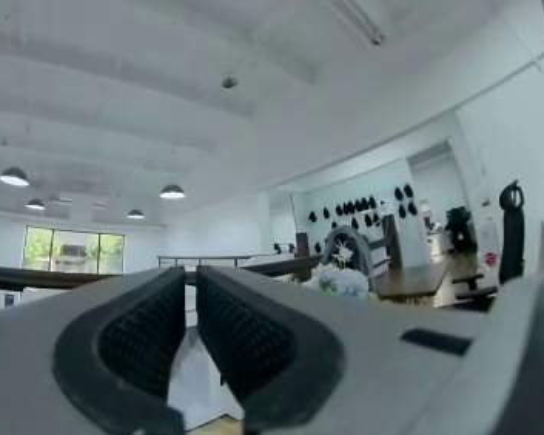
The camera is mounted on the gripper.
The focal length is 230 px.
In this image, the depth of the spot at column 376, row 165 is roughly 467.9 cm.
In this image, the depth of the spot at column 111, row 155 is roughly 400.6 cm.
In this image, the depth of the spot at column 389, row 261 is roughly 314.1 cm.
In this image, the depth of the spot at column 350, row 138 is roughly 335.2 cm.
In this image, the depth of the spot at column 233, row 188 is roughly 476.3 cm.
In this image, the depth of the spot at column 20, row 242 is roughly 360.6 cm.
